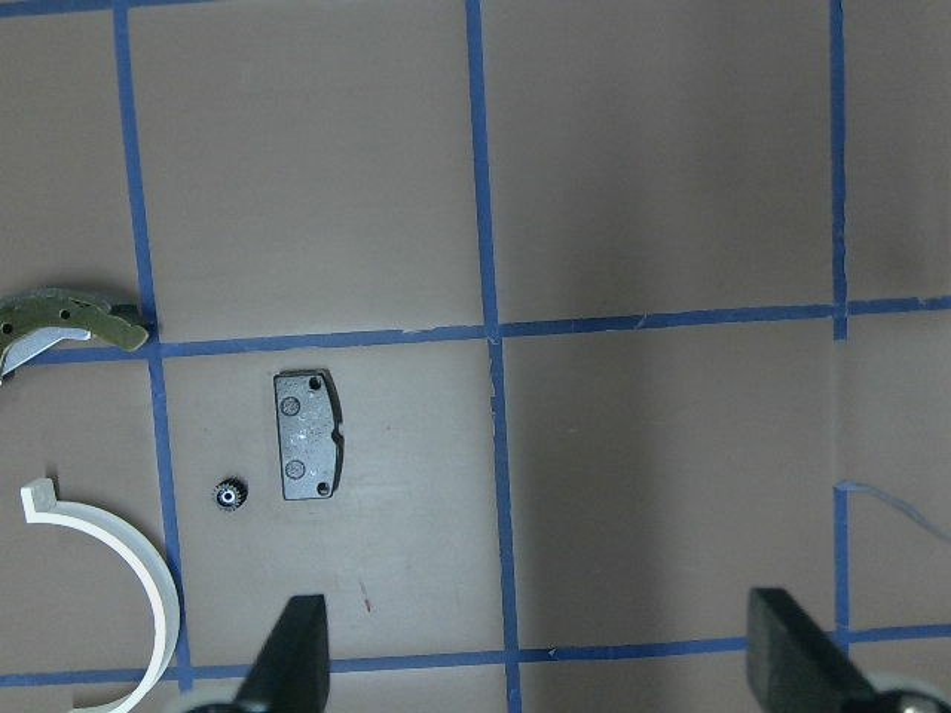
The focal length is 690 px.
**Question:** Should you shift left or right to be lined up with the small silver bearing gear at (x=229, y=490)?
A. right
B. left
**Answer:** B. left

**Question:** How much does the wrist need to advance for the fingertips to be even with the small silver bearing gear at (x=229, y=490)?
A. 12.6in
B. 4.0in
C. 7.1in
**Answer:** A. 12.6in

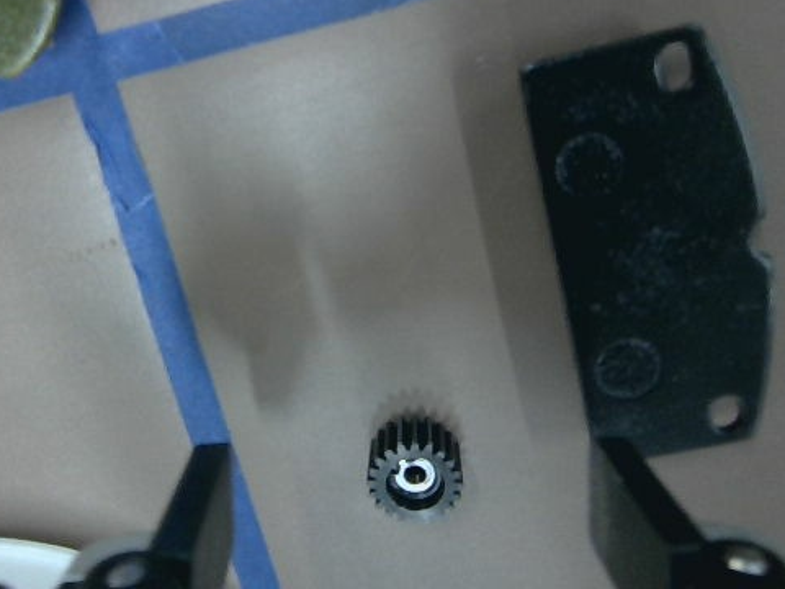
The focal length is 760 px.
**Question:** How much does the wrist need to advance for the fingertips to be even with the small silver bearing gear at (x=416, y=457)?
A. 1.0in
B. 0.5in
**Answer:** A. 1.0in

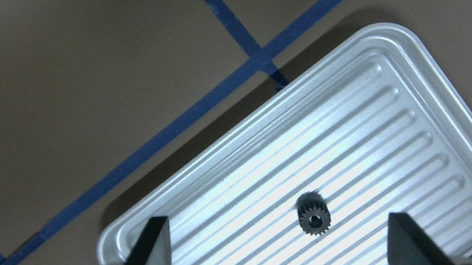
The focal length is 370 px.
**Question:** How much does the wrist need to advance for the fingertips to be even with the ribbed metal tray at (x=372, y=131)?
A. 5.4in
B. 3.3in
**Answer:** B. 3.3in

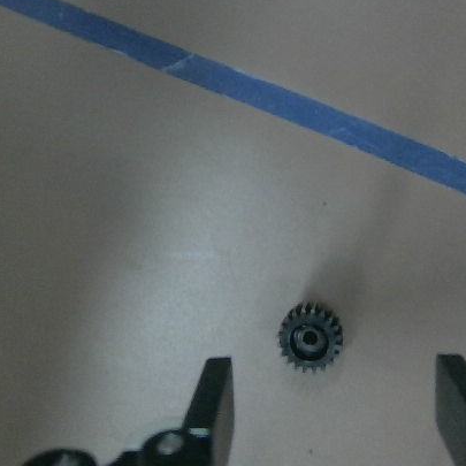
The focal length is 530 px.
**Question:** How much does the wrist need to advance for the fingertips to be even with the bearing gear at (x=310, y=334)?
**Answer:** 0.9in.

